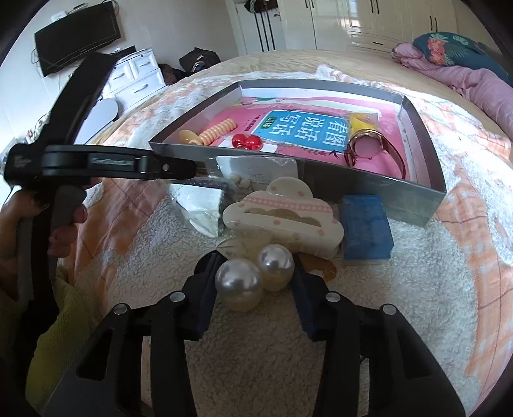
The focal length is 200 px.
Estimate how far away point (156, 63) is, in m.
1.17
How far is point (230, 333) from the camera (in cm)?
9.5
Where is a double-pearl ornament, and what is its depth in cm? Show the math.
Pixel: (253, 276)
Opposite edges: (215, 288), (262, 282)
Span in the image = √((262 − 215)² + (288 − 282)²) = 47 px
True span ≈ 2.2 cm
Depth = focal length × true span ÷ span in the image = 200 × 2.2 ÷ 47 = 9.4 cm
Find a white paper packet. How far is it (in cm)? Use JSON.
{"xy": [200, 205], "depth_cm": 13.7}
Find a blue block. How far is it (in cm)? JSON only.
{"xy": [365, 231], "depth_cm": 10.1}
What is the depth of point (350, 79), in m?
0.31
